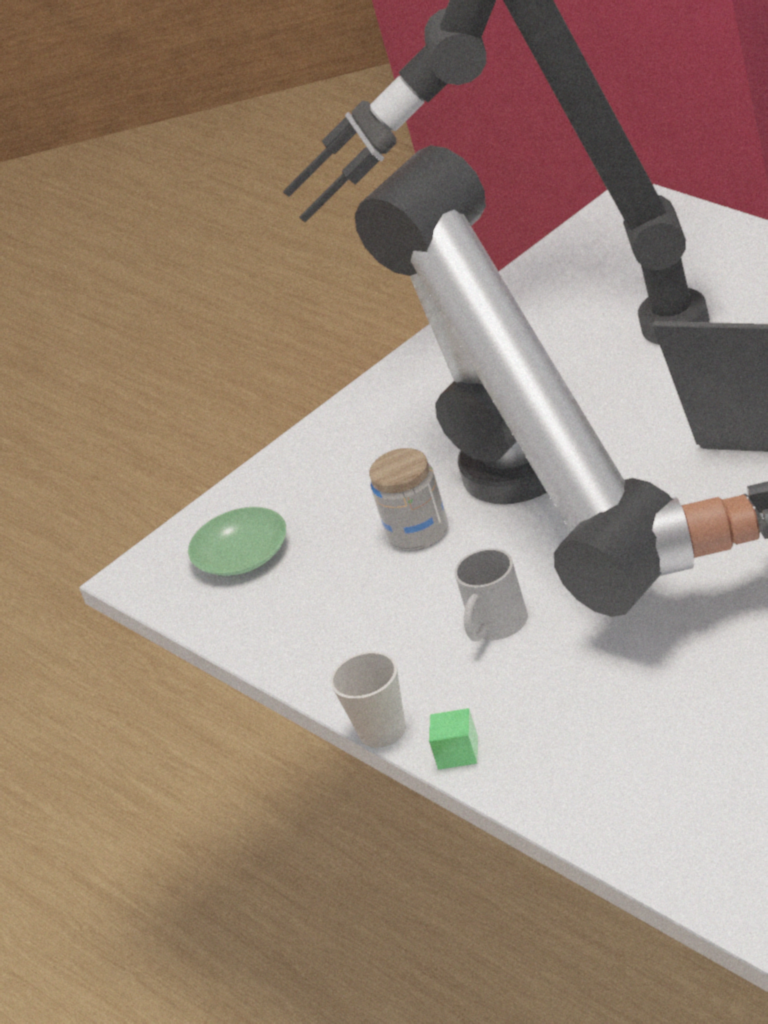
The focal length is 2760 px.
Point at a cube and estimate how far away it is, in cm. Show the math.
Location: (453, 738)
Endpoints: (449, 711), (457, 766)
Size in the image = √((457 − 449)² + (766 − 711)²) = 56 px
Physical size ≈ 5.9 cm
Distance from the camera = focal length × physical size ÷ size in the image = 2760 × 5.9 ÷ 56 = 290.8 cm
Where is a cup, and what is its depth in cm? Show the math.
Location: (371, 697)
Endpoints: (353, 655), (396, 741)
Size in the image = √((396 − 353)² + (741 − 655)²) = 96 px
Physical size ≈ 10.5 cm
Distance from the camera = focal length × physical size ÷ size in the image = 2760 × 10.5 ÷ 96 = 301.9 cm
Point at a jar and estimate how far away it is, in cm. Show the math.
Location: (408, 499)
Endpoints: (392, 450), (423, 548)
Size in the image = √((423 − 392)² + (548 − 450)²) = 103 px
Physical size ≈ 12.2 cm
Distance from the camera = focal length × physical size ÷ size in the image = 2760 × 12.2 ÷ 103 = 326.9 cm
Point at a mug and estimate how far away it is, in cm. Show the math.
Location: (490, 595)
Endpoints: (482, 549), (499, 639)
Size in the image = √((499 − 482)² + (639 − 549)²) = 92 px
Physical size ≈ 10.4 cm
Distance from the camera = focal length × physical size ÷ size in the image = 2760 × 10.4 ÷ 92 = 312.0 cm
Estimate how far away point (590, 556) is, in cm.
295.0
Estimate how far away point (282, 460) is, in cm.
349.9
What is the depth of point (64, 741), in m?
4.268
